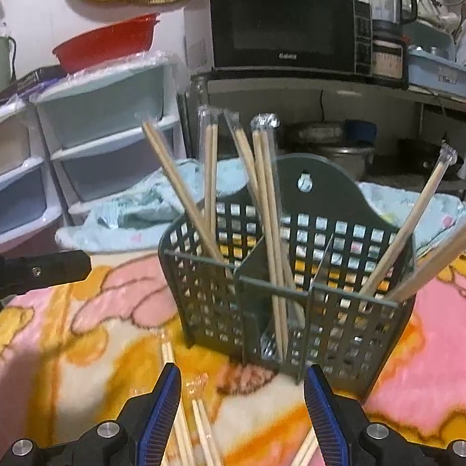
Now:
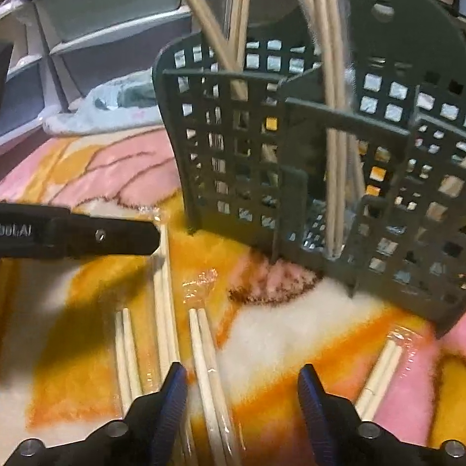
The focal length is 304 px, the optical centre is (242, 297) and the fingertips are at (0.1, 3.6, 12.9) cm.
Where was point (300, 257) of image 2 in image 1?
[261, 362]
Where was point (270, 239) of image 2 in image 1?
[240, 352]
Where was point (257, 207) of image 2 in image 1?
[230, 333]
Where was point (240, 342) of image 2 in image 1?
[225, 419]
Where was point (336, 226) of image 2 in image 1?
[282, 341]
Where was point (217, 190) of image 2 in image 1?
[204, 323]
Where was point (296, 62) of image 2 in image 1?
[251, 226]
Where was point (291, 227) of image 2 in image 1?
[253, 345]
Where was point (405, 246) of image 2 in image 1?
[323, 352]
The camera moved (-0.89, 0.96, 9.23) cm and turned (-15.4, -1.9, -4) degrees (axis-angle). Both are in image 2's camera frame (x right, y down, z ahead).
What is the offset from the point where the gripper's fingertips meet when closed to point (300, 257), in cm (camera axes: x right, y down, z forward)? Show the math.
Same point in image 1: (261, 362)
Lens distortion: small
With the camera's turn undone = (261, 362) rotated by (15.4, 1.9, 4) degrees = (269, 281)
Disparity in x = 269 - 300 = -31 px
Pixels from centre = 269 - 242 = 27 px
Depth = (focal length * move right - pixels from centre * move ahead) / disparity = (304 * (-0.89) - 27 * 9.23) / (-31) = (-270.56 - 249.21) / (-31) = -519.77 / (-31) = 16.8 cm
Right of the camera = (x - centre x) * depth / focal length = (300 - 242) * 16.8 / 304 = 3.2 cm
Down from the camera = (y - centre y) * depth / focal length = (257 - 297) * 16.8 / 304 = -2.2 cm
Offset = (right, down, depth) - fingertips = (3.2, -2.2, 16.8) - (0.1, 3.6, 12.9) = (3.1, -5.8, 3.9) cm
Between the fingers? no
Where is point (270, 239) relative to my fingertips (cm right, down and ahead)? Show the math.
Same point in image 1: (240, 352)
Lens distortion: small
With the camera's turn undone = (240, 352) rotated by (15.4, 1.9, 4) degrees = (249, 270)
Disparity in y = 270 - 239 = 31 px
Pixels from centre = 270 - 297 = -27 px
Depth = (focal length * move down - pixels from centre * move ahead) / disparity = (304 * 0.96 - (-27) * 9.23) / 31 = (291.84 - (-249.21)) / 31 = 541.05 / 31 = 17.5 cm
Right of the camera = (x - centre x) * depth / focal length = (270 - 242) * 17.5 / 304 = 1.6 cm
Down from the camera = (y - centre y) * depth / focal length = (239 - 297) * 17.5 / 304 = -3.3 cm
Offset = (right, down, depth) - fingertips = (1.6, -3.3, 17.5) - (0.1, 3.6, 12.9) = (1.5, -6.9, 4.6) cm
Between the fingers? no
